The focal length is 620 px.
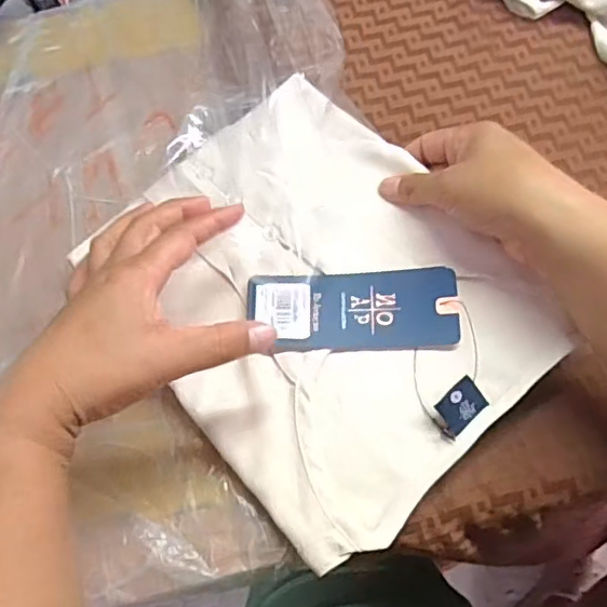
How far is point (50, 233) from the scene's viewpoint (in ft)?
1.48

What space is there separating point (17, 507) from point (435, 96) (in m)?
0.40

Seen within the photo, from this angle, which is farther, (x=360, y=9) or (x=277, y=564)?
(x=360, y=9)

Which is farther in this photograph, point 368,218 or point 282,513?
point 368,218

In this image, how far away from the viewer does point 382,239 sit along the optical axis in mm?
380

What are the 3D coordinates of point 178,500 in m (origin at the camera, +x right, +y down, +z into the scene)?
(-0.072, 0.114, 0.359)

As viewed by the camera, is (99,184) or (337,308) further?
(99,184)

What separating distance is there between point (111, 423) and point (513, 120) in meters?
0.36

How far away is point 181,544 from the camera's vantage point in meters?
0.34

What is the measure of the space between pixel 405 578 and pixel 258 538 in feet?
0.77

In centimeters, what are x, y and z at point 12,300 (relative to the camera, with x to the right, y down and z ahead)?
(-19.9, -0.2, 42.5)

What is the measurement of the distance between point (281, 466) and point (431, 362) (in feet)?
0.33

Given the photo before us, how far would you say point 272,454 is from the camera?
343mm

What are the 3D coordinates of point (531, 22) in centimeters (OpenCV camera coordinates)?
(18.7, -23.1, 51.0)

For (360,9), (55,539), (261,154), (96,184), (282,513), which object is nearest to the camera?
(55,539)

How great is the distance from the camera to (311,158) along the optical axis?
15.91 inches

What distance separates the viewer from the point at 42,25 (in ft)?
1.76

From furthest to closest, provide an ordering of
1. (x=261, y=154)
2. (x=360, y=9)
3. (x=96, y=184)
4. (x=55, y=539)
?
(x=360, y=9) → (x=96, y=184) → (x=261, y=154) → (x=55, y=539)

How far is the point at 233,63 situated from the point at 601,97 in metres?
0.28

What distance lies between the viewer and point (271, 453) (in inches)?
13.51

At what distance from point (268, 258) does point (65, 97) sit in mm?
248

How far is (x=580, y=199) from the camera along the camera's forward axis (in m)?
0.31

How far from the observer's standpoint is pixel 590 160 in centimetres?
45.3
